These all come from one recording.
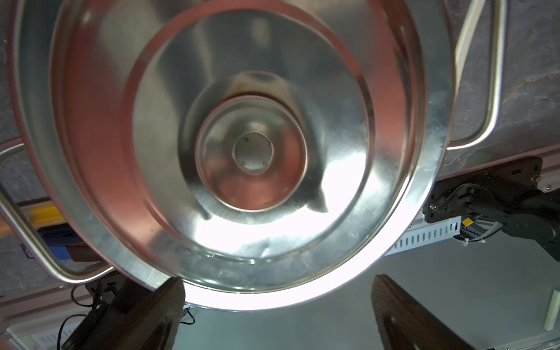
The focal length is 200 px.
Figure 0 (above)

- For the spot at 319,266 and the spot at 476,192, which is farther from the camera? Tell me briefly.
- The spot at 476,192, I'd say.
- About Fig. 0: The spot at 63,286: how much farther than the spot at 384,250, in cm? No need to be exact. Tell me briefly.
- 19 centimeters more distance.
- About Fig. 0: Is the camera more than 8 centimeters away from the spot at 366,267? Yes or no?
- Yes
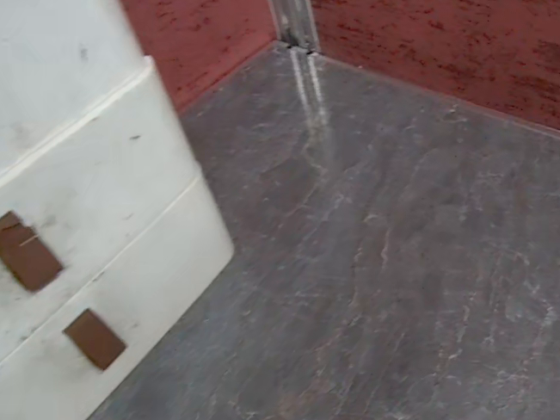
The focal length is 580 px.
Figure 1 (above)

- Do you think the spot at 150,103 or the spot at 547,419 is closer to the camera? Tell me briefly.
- Looks like the spot at 547,419.
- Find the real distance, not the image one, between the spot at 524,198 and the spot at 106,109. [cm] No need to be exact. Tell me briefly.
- Around 32 centimeters, point to point.
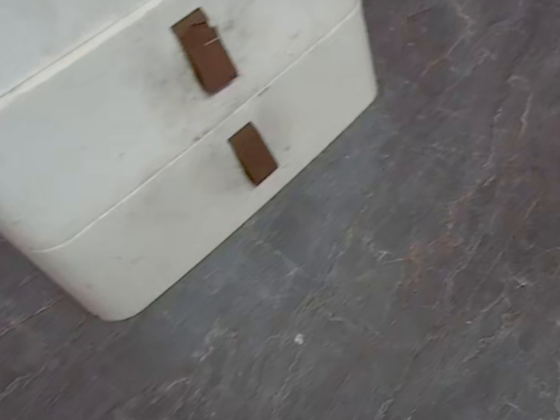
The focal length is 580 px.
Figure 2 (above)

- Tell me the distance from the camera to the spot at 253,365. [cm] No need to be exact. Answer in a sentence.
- The spot at 253,365 sits about 39 centimeters away.
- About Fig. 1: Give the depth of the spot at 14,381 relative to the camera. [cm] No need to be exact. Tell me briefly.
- Estimated at 40 centimeters.
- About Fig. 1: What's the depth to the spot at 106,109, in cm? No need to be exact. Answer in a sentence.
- It's roughly 41 centimeters from the lens.
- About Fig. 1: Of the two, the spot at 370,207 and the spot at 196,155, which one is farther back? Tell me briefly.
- The spot at 196,155, I'd say.
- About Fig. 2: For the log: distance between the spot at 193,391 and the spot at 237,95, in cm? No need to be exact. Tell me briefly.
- Just about 18 centimeters.
